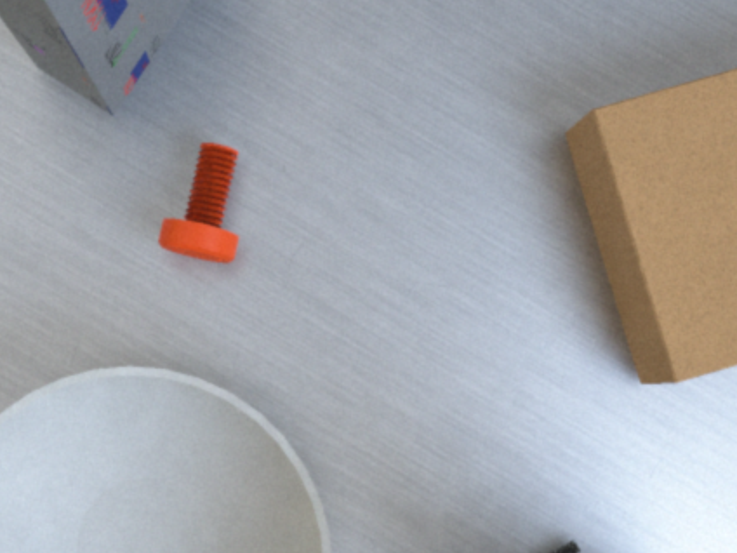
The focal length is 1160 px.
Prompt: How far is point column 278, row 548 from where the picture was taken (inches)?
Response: 17.3

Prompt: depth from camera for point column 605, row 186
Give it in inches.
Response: 17.7

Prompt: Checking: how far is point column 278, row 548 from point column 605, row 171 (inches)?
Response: 7.4

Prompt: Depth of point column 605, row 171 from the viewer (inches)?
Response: 17.5

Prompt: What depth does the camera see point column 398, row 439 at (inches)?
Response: 18.3

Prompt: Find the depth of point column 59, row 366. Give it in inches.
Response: 18.0

